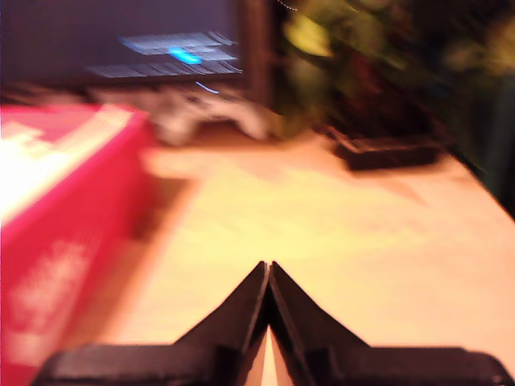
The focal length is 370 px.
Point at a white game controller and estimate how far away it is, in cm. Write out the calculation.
Position in the image: (194, 108)
Edge pixels: (154, 118), (263, 118)
Span in pixels = 263 - 154 = 109 px
Actual span ≈ 16.8 cm
Depth = focal length * actual span / span in pixels = 370 * 16.8 / 109 = 57.0 cm
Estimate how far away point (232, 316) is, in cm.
9.1
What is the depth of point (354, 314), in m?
0.270
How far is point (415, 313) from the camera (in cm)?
26.8
